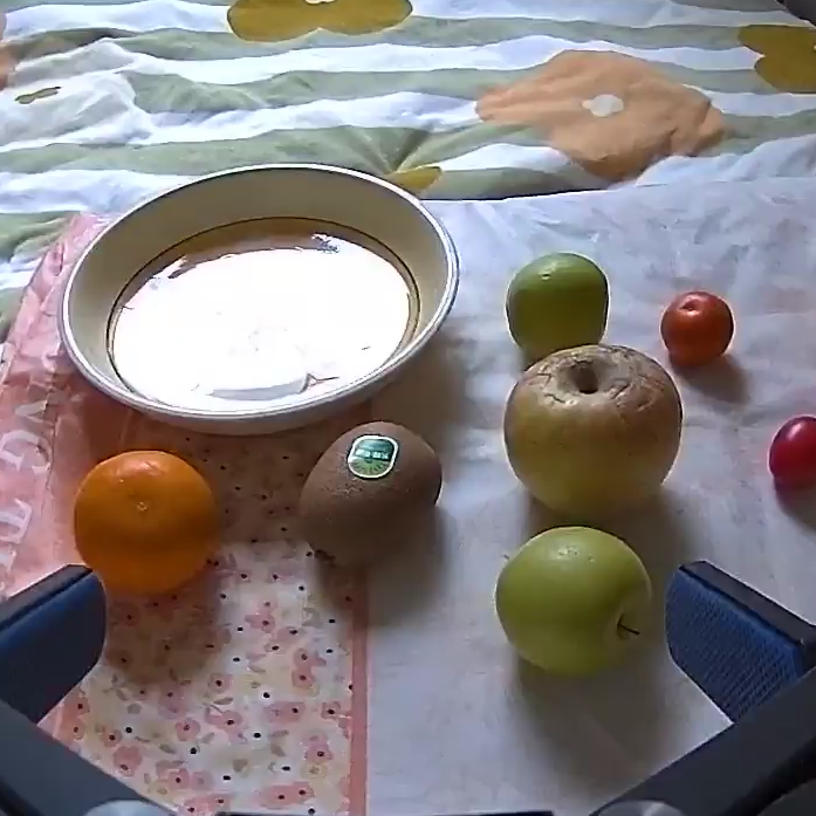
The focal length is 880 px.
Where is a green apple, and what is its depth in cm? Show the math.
Location: (574, 588)
Opposite edges: (519, 653), (626, 545)
Apparent span = √((626 − 519)² + (653 − 545)²) = 152 px
True span ≈ 5.3 cm
Distance = focal length × true span ÷ apparent span = 880 × 5.3 ÷ 152 = 30.7 cm
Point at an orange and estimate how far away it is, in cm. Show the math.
Location: (144, 520)
Opposite edges: (74, 523), (219, 523)
Apparent span = 219 − 74 = 145 px
True span ≈ 5.7 cm
Distance = focal length × true span ÷ apparent span = 880 × 5.7 ÷ 145 = 34.6 cm
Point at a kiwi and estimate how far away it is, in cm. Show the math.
Location: (378, 478)
Opposite edges: (307, 539), (423, 439)
Apparent span = √((423 − 307)² + (539 − 439)²) = 153 px
True span ≈ 6.1 cm
Distance = focal length × true span ÷ apparent span = 880 × 6.1 ÷ 153 = 35.1 cm
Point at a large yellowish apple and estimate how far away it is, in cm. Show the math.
Location: (592, 419)
Opposite edges: (505, 432), (680, 432)
Apparent span = 680 − 505 = 175 px
True span ≈ 7.0 cm
Distance = focal length × true span ÷ apparent span = 880 × 7.0 ÷ 175 = 35.2 cm
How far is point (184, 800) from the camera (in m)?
0.278
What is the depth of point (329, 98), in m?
1.016
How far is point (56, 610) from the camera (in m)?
0.126
